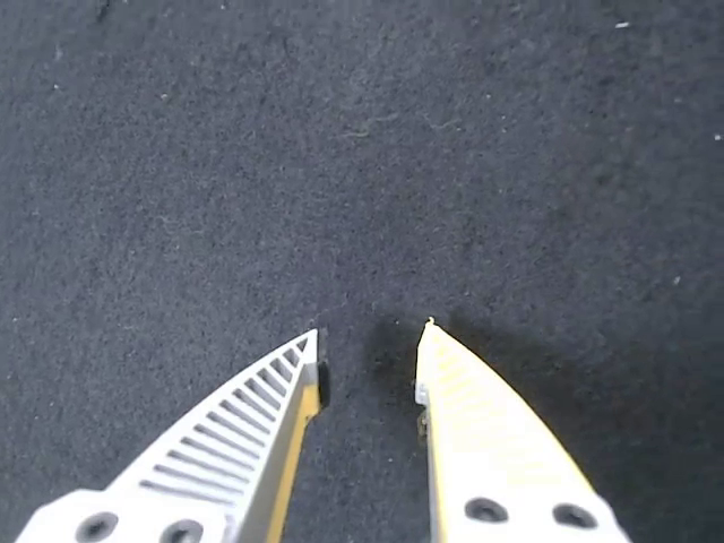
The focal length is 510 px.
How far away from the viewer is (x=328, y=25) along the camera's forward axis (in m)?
0.136

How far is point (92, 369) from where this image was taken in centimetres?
15.5

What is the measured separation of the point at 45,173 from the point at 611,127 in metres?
0.160

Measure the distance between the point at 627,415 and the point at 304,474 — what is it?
0.080 meters

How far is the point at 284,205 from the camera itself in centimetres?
13.9

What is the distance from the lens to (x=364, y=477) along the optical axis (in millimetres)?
132

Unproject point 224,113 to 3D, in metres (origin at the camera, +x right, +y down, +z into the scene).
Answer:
(-0.035, -0.042, 0.144)

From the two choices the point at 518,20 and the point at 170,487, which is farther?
the point at 518,20

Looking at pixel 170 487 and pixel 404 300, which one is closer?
pixel 170 487

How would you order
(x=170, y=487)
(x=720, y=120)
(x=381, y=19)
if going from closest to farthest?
(x=170, y=487) < (x=720, y=120) < (x=381, y=19)

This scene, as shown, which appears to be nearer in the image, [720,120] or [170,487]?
[170,487]

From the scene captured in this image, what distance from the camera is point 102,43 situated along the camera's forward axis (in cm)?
15.6

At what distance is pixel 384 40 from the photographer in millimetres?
132

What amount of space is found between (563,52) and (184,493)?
120 mm

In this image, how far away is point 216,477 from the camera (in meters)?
0.081

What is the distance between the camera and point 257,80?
142mm

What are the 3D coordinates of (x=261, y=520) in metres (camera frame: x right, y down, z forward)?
(-0.014, 0.041, 0.082)

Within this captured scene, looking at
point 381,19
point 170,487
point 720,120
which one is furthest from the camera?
point 381,19

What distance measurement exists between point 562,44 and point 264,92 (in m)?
0.076

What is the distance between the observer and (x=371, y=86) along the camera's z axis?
13.3 centimetres

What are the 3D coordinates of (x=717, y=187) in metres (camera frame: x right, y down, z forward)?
(0.080, -0.017, 0.112)

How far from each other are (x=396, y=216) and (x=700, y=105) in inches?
2.81

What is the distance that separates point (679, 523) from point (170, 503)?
0.108 meters
